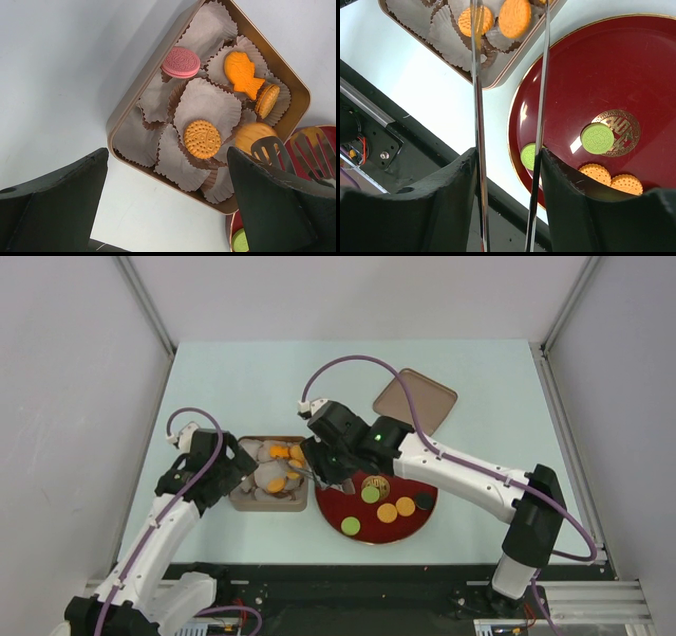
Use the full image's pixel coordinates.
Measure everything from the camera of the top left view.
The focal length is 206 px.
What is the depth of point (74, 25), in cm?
20.2
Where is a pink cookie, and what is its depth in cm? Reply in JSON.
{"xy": [180, 62], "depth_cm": 21.7}
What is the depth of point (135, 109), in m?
0.225
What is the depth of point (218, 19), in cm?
21.5
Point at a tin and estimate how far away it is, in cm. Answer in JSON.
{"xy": [288, 73], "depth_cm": 23.6}
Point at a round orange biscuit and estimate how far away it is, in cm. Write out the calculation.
Position in the image: (202, 138)
Opposite edges: (187, 125), (215, 153)
Apparent size = sqrt((215 - 187)**2 + (153 - 125)**2) = 40 px
Actual size ~ 4.9 cm
Depth = focal length * actual size / apparent size = 206 * 4.9 / 40 = 25.2 cm
